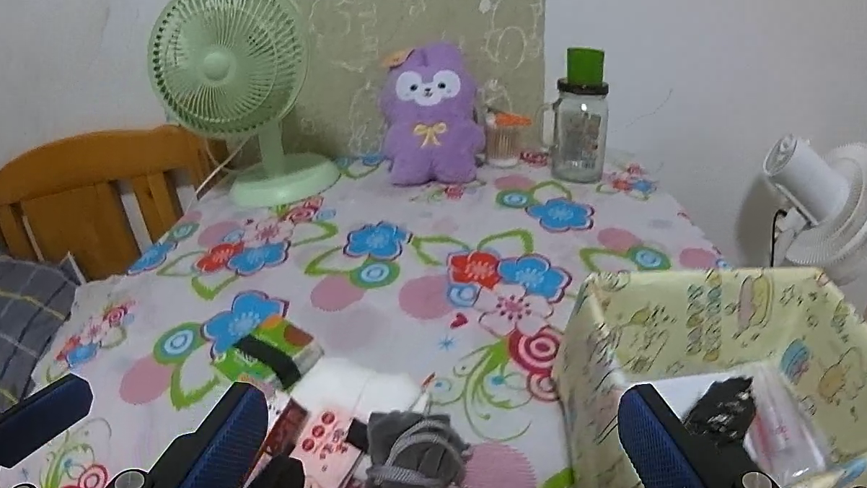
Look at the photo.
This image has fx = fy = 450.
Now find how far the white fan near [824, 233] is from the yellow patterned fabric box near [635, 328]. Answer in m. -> 0.62 m
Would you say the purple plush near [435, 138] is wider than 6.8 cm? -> yes
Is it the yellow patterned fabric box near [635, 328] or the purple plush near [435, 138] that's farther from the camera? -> the purple plush
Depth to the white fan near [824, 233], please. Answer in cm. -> 55 cm
